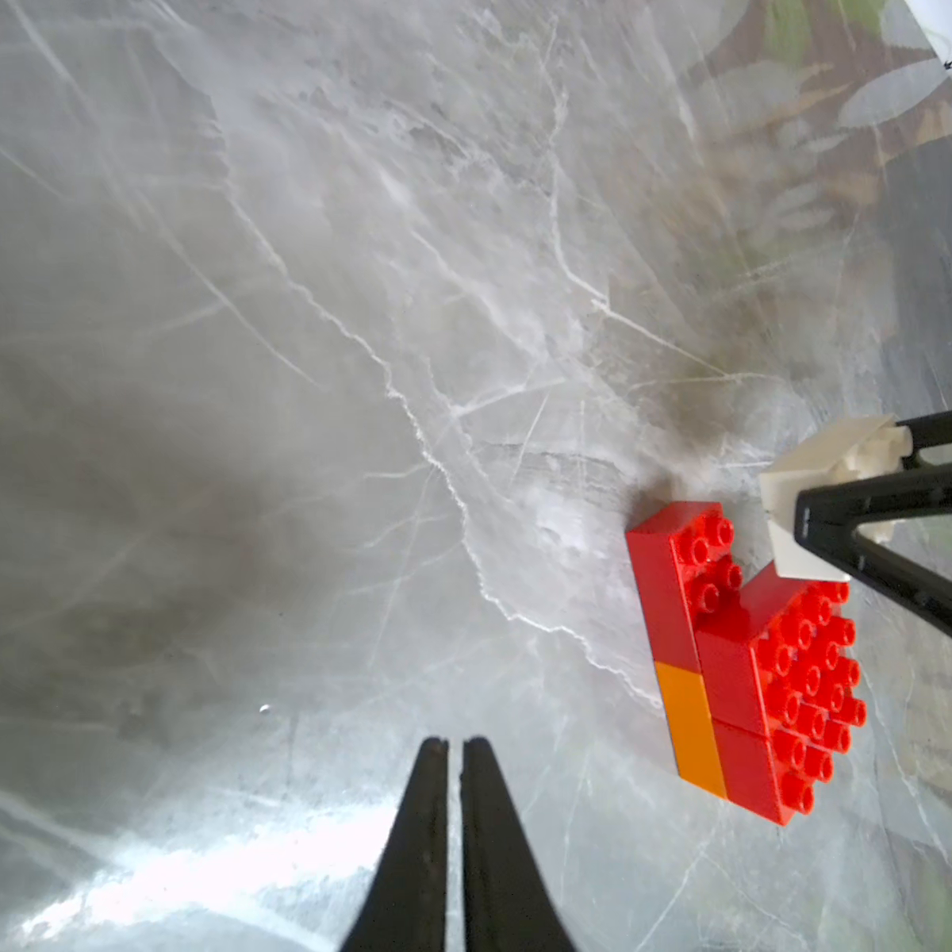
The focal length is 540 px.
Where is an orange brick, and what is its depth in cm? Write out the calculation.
Location: (686, 708)
Opposite edges: (678, 668), (703, 788)
Span in pixels = √((703 − 678)² + (788 − 668)²) = 123 px
True span ≈ 4.7 cm
Distance from the camera = focal length × true span ÷ span in pixels = 540 × 4.7 ÷ 123 = 20.6 cm
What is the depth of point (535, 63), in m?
0.176
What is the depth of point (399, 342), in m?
0.145
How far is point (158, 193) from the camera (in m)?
0.114
